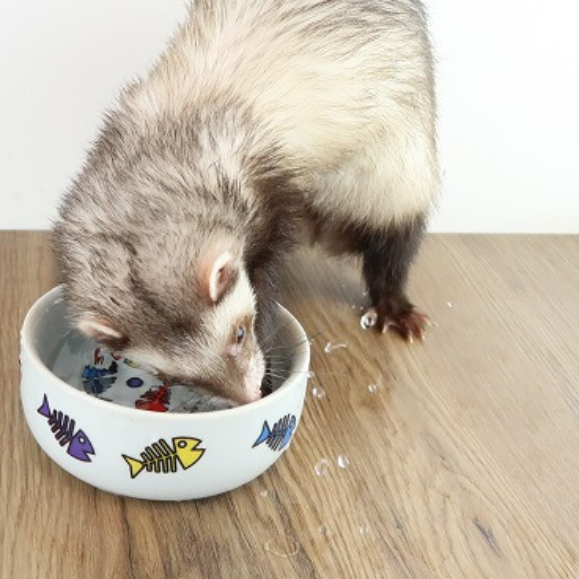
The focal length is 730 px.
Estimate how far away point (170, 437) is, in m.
0.30
